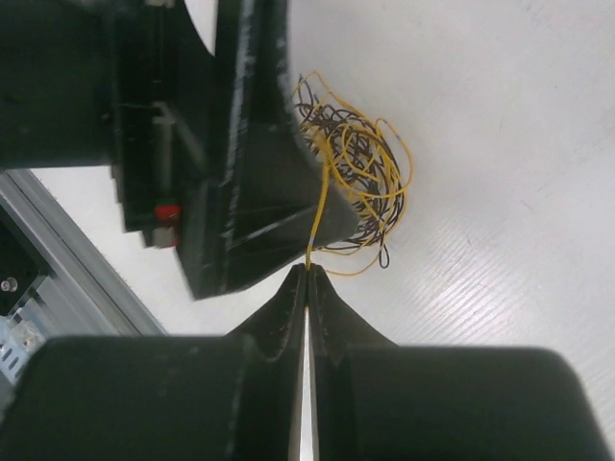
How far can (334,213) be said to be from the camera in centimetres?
16.6

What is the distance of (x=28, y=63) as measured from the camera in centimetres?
10.4

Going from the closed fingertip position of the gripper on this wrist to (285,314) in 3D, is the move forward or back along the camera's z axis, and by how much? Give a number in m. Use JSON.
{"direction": "back", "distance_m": 0.055}

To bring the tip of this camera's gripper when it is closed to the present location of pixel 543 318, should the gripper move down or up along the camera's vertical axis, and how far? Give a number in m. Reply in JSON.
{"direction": "down", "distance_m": 0.038}

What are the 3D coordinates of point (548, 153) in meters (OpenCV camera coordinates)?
(0.157, -0.054, 0.243)

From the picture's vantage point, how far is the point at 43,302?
13.79 inches

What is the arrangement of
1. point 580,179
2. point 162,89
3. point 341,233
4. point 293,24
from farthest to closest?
1. point 293,24
2. point 580,179
3. point 341,233
4. point 162,89

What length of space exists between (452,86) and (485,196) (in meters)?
0.08

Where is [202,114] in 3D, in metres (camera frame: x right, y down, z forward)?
(-0.030, -0.034, 0.104)

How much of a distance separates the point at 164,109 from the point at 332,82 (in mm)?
186

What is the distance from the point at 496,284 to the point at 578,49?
16.0 centimetres

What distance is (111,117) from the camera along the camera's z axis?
0.387 feet

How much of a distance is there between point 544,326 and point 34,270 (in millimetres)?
420

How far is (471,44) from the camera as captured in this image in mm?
253

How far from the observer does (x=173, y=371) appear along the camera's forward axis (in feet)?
0.11

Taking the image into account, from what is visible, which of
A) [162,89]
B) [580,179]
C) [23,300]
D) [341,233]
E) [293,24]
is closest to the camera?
[162,89]

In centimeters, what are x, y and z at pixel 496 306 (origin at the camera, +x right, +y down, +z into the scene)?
(12.8, 4.9, 25.4)

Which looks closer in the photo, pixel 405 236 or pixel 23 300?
pixel 405 236

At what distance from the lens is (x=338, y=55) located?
275 millimetres

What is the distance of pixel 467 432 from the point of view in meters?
0.03

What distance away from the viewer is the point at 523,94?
24.6 centimetres

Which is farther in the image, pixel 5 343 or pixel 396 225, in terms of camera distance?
pixel 5 343

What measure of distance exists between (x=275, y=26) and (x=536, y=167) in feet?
0.73

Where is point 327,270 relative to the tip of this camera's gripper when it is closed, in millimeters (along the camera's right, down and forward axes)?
(15, 9, 132)

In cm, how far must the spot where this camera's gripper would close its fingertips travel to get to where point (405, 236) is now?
13.8

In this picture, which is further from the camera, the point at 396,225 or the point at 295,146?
the point at 396,225

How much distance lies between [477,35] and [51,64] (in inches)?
9.97
